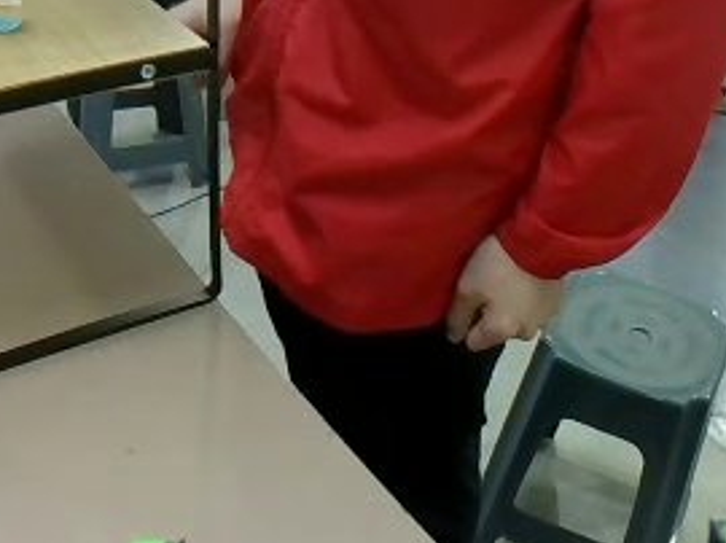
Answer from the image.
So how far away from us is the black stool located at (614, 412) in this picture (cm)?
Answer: Roughly 124.9 cm
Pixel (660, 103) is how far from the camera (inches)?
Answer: Roughly 20.6 in
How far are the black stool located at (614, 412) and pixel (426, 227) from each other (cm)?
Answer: Roughly 71.4 cm
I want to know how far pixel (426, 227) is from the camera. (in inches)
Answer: Roughly 25.0 in
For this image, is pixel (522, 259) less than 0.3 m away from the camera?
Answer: No
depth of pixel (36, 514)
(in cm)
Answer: Roughly 43.1 cm
